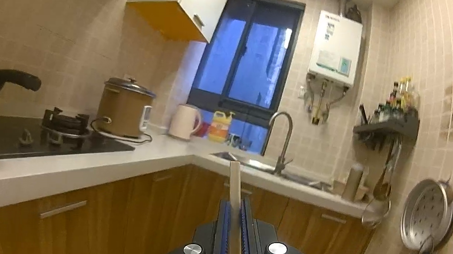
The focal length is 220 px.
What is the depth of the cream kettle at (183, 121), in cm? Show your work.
Physical size ≈ 20.1 cm
Opposite edges: (172, 117), (200, 127)
Size in the image = √((200 - 172)² + (127 - 117)²) = 30 px
Depth = focal length × physical size / size in the image = 220 × 20.1 / 30 = 147.4 cm
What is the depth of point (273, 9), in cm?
160.9
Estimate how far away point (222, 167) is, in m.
1.057
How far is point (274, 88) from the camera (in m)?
1.642
